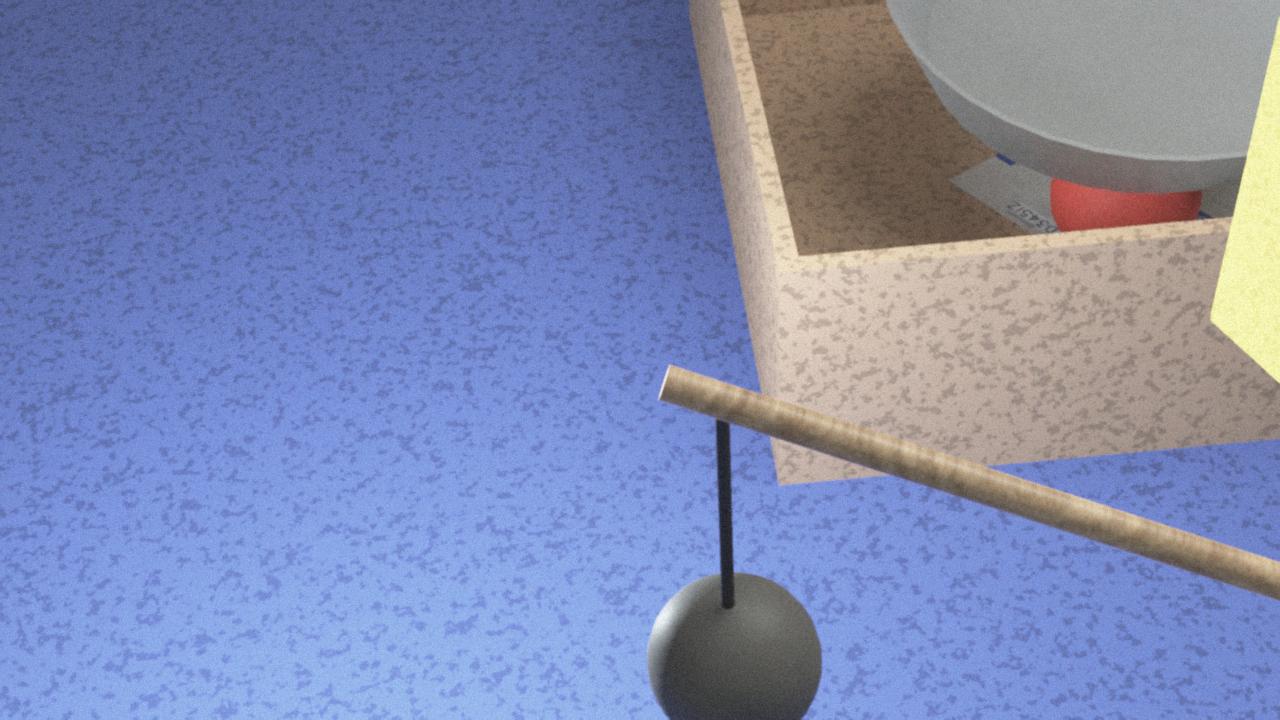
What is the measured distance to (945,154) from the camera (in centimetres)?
89.6

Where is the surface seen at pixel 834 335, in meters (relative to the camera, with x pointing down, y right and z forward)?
(-0.010, 0.078, 0.669)

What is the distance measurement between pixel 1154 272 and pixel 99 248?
540mm

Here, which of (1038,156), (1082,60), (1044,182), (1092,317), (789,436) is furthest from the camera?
(1044,182)

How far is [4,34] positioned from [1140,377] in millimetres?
742

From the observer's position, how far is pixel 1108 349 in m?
0.686

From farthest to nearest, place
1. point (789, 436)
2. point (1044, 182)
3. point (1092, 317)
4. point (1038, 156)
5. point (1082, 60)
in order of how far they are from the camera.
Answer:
point (1044, 182) → point (1082, 60) → point (1038, 156) → point (1092, 317) → point (789, 436)

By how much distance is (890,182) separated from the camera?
880 millimetres

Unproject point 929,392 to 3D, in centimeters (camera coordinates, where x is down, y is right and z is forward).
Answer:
(1.4, 12.1, 69.4)

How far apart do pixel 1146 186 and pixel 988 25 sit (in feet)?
0.425

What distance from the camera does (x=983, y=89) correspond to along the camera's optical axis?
0.793 m

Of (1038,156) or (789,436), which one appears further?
(1038,156)

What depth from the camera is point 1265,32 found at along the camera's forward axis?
814 millimetres

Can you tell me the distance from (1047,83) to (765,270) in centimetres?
19.6

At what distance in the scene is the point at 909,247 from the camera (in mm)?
652

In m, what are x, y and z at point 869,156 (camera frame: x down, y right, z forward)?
(-0.110, 0.124, 0.899)

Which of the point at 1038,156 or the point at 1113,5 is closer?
the point at 1038,156

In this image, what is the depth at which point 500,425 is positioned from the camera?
0.763 metres

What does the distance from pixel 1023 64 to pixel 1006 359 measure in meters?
0.189

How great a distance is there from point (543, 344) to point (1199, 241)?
30.9 centimetres

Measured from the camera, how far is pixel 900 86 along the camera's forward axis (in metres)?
0.948

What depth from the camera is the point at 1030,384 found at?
696 millimetres

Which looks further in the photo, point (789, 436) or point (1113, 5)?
point (1113, 5)
